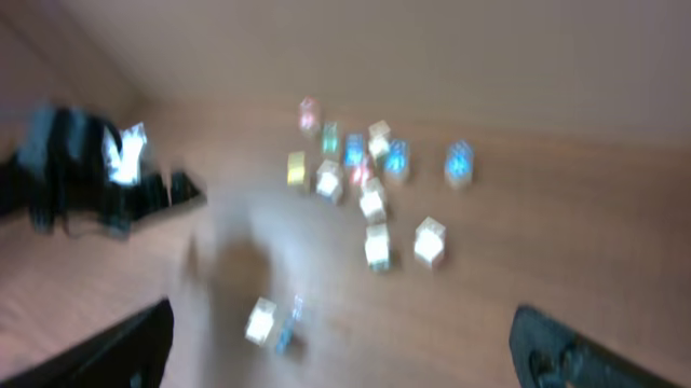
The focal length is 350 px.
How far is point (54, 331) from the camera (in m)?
0.59
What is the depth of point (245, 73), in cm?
71.8
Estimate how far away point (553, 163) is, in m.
0.51
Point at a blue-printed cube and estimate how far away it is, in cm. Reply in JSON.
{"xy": [459, 157], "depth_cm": 52.1}
